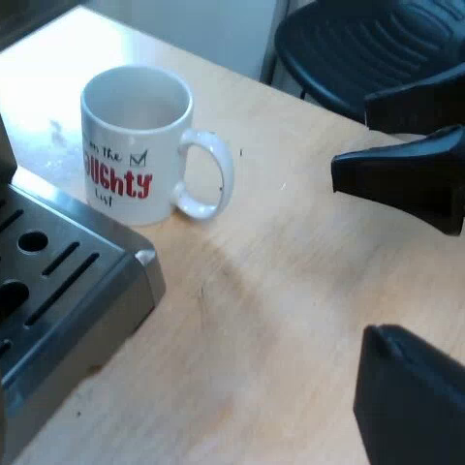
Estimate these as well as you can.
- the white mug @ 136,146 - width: 9.9 cm.
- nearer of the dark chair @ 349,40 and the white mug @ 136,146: The white mug.
